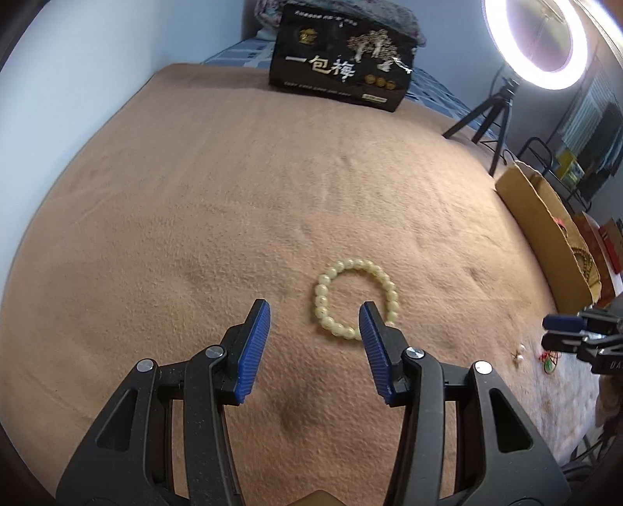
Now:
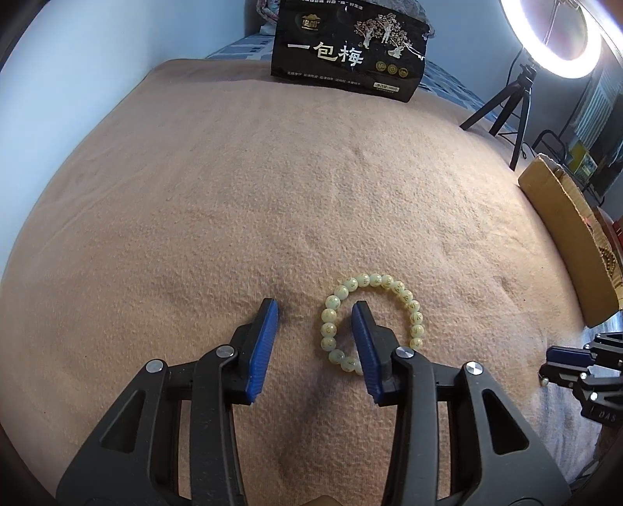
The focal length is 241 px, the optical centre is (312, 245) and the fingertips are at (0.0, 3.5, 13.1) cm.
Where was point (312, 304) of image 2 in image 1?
[308, 281]
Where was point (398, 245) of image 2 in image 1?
[377, 237]
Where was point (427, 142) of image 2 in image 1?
[409, 150]
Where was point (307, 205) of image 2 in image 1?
[302, 203]
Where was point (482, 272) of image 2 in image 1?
[452, 263]
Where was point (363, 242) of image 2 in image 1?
[348, 234]
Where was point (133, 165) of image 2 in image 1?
[146, 164]
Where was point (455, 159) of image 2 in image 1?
[434, 166]
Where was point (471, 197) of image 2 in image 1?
[446, 200]
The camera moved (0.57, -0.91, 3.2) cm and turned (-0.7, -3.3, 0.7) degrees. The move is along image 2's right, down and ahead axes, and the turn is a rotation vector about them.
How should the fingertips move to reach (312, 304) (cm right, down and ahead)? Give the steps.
In image 1: (308, 281)
Lens distortion: small
With the camera's turn undone = (308, 281) rotated by (0.7, 3.3, -0.7) degrees = (322, 278)
Parallax in y = 278 - 304 = -26 px
Pixels from centre = 278 - 245 = 33 px
Depth = (focal length * move down - pixels from centre * move ahead) / parallax = (241 * (-0.91) - 33 * 3.2) / (-26) = (-219.31 - 105.6) / (-26) = -324.91 / (-26) = 12.5 cm
Right of the camera = (x - centre x) * depth / focal length = (312 - 312) * 12.5 / 241 = 0.0 cm
Down from the camera = (y - centre y) * depth / focal length = (304 - 245) * 12.5 / 241 = 3.1 cm
From the fingertips = (right, down, depth) - fingertips = (0.0, 3.1, 12.5) - (0.0, 3.5, 13.1) = (0.0, -0.4, -0.6) cm
If I closed now, would that point be between the fingertips? yes
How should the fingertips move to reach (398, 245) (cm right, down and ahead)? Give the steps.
In image 1: (377, 237)
Lens distortion: small
With the camera's turn undone = (377, 237) rotated by (0.7, 3.3, -0.7) degrees = (392, 233)
Parallax in y = 233 - 245 = -12 px
Pixels from centre = 233 - 245 = -12 px
Depth = (focal length * move down - pixels from centre * move ahead) / parallax = (241 * (-0.91) - (-12) * 3.2) / (-12) = (-219.31 - (-38.4)) / (-12) = -180.91 / (-12) = 15.1 cm
Right of the camera ≈ 5.6 cm
Down from the camera ≈ -0.1 cm
From the fingertips = (right, down, depth) - fingertips = (5.6, -0.1, 15.1) - (0.0, 3.5, 13.1) = (5.6, -3.6, 2.0) cm
If I closed now, would that point be between the fingertips? no
